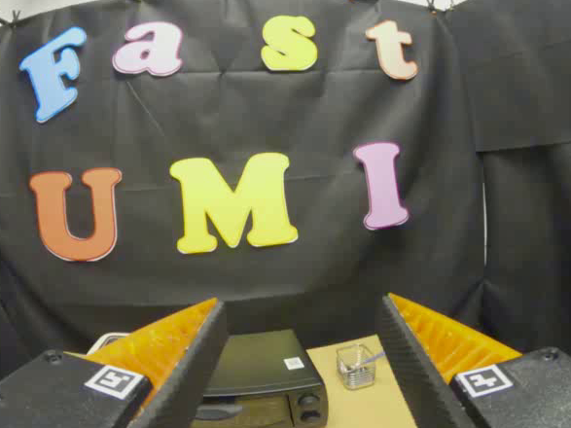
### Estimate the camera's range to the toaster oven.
around 476 millimetres

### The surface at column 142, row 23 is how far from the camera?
around 745 millimetres

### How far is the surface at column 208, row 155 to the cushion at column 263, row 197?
not in the image

